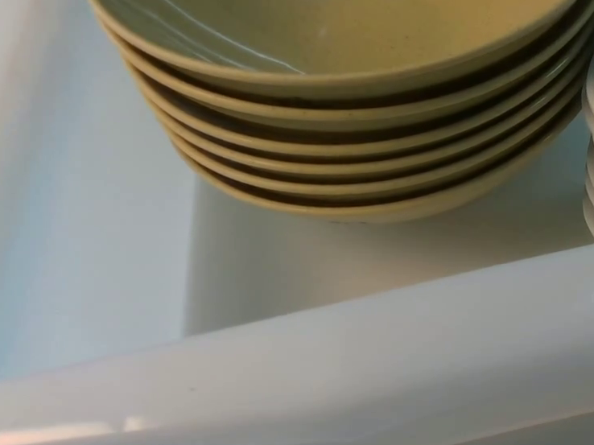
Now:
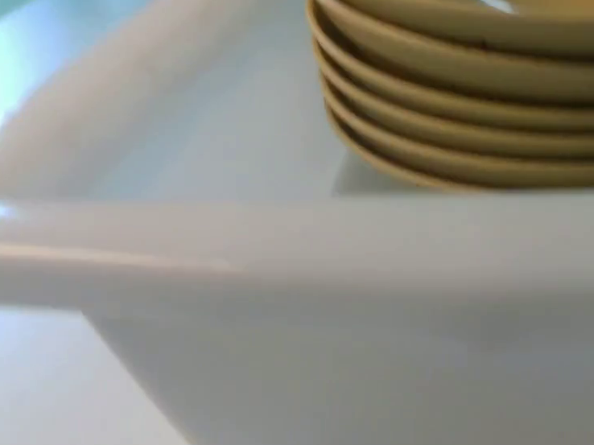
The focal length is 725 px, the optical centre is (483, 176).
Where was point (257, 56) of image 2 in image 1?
[87, 98]
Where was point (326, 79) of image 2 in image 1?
[162, 111]
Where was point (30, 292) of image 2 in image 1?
out of view
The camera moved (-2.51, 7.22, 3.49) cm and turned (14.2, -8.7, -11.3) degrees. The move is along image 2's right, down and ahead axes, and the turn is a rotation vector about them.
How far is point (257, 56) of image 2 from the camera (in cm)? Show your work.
In image 1: (87, 98)
Lens distortion: small
Corrected for the turn = (87, 98) rotated by (-14.2, 8.7, 11.3) degrees = (226, 216)
Shift in y = 216 − 56 = 160 px
Pixels from centre = 216 − 176 = 40 px
Depth = (focal length × move down − pixels from centre × move ahead) / shift = (725 × 7.22 − 40 × 3.49) / 160 = (5234.5 − 139.6) / 160 = 5094.9 / 160 = 31.8 cm
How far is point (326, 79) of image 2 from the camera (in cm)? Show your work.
In image 1: (162, 111)
Lens distortion: small
Corrected for the turn = (162, 111) rotated by (-14.2, 8.7, 11.3) degrees = (287, 241)
Shift in y = 241 − 79 = 162 px
Pixels from centre = 241 − 176 = 65 px
Depth = (focal length × move down − pixels from centre × move ahead) / shift = (725 × 7.22 − 65 × 3.49) / 162 = (5234.5 − 226.85) / 162 = 5007.65 / 162 = 30.9 cm
